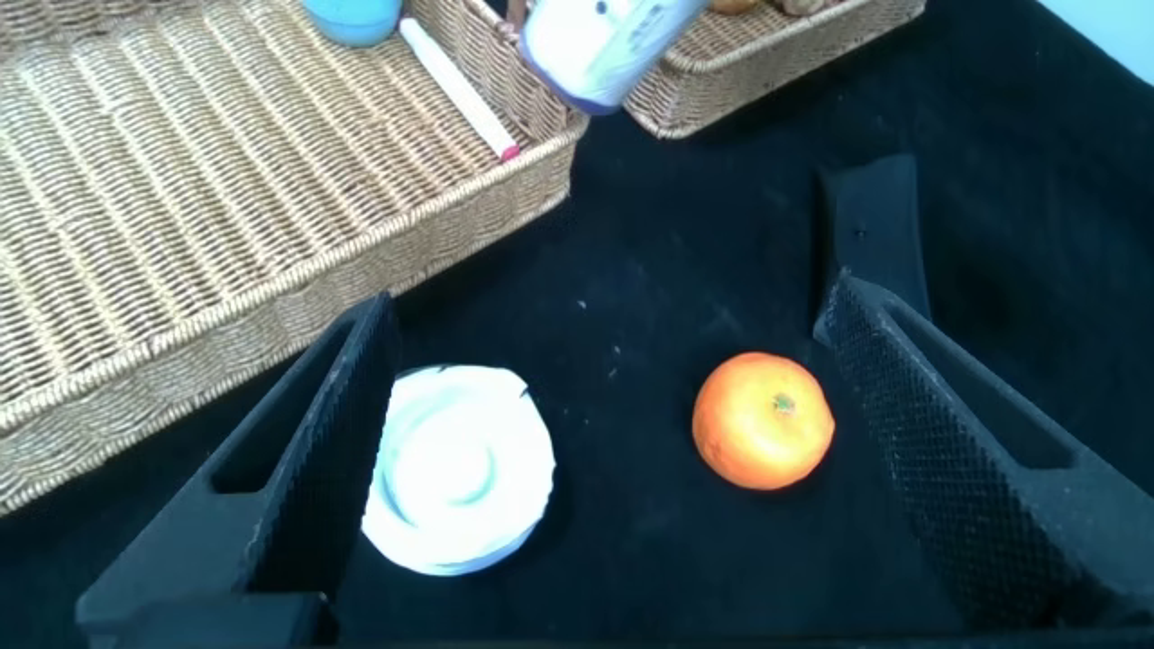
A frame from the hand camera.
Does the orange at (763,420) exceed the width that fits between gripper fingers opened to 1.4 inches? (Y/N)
Y.

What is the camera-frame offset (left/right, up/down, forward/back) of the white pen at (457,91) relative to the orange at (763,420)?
7.1 inches left / 8.6 inches up / 4.5 inches forward.

